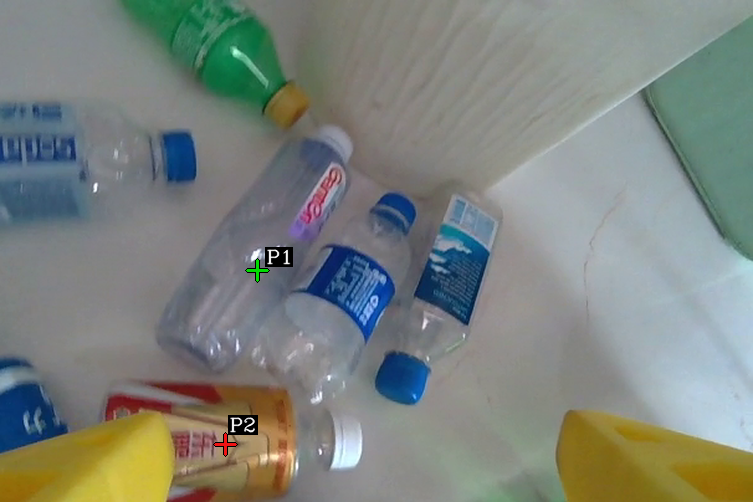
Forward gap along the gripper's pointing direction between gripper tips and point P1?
approx. 177 mm

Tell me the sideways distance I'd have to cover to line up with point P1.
59 mm left

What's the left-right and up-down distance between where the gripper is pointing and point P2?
64 mm left / 109 mm down

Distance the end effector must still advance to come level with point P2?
approx. 100 mm

